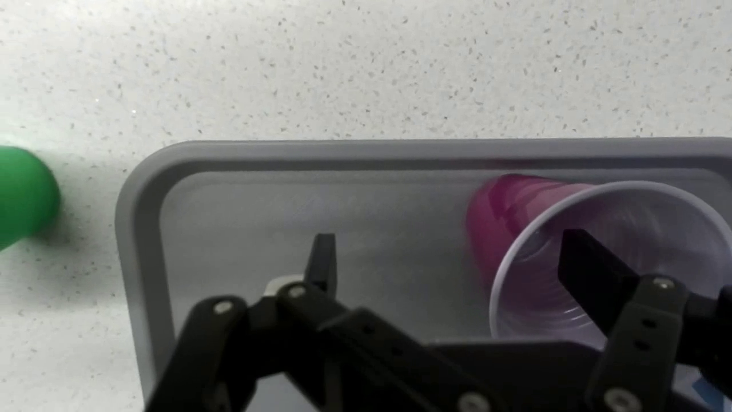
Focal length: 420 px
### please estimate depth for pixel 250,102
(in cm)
Roughly 25.3cm.

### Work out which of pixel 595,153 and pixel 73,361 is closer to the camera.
Pixel 595,153.

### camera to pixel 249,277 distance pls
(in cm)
Roughly 28.0cm.

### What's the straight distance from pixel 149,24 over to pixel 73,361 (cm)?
Roughly 23.9cm.

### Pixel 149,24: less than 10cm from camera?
No.

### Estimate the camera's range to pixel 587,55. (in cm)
Roughly 24.7cm.

